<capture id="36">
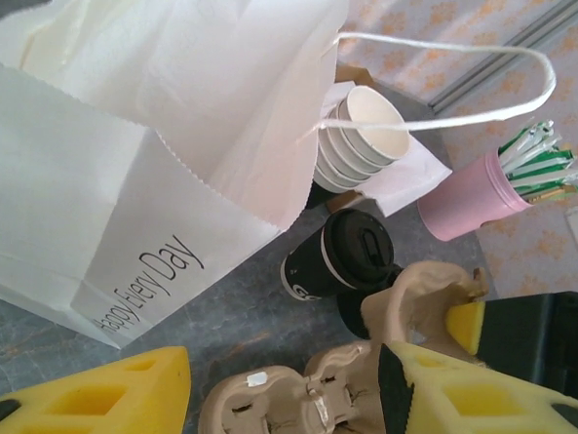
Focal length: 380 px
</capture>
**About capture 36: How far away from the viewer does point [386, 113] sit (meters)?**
0.420

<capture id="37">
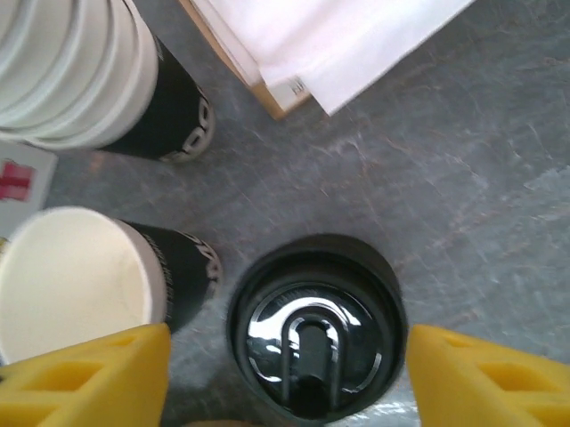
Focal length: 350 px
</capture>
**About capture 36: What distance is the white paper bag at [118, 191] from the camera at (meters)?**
0.152

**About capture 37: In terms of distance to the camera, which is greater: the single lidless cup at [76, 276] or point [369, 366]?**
single lidless cup at [76, 276]

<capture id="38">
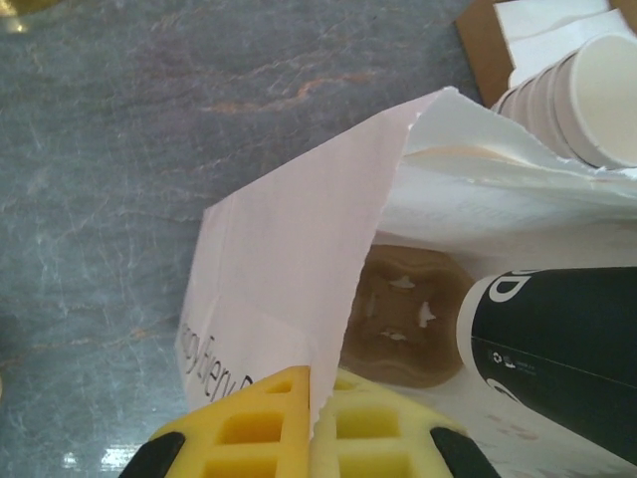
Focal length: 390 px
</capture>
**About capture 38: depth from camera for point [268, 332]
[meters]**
0.106

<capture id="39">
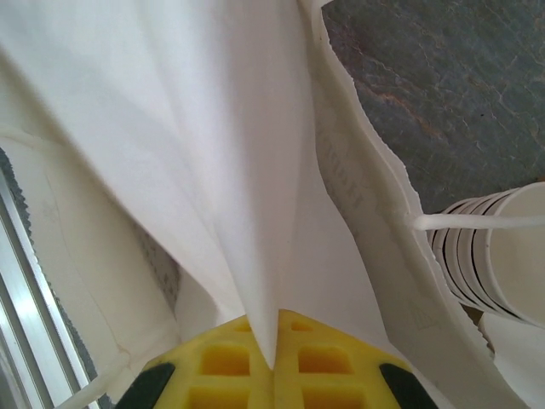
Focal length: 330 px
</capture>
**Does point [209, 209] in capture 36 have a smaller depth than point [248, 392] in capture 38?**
no

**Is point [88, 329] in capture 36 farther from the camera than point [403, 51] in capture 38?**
no

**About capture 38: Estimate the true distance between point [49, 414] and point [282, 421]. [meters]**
0.315

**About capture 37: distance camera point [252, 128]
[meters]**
0.261

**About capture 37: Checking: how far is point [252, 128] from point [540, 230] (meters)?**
0.203

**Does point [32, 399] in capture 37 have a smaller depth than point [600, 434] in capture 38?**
yes

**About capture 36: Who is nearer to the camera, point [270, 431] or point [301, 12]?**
point [301, 12]

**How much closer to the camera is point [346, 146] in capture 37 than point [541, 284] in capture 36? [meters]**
0.503

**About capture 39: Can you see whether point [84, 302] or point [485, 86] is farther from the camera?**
point [485, 86]

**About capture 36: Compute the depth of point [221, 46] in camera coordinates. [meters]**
0.283

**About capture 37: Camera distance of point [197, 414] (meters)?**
0.256

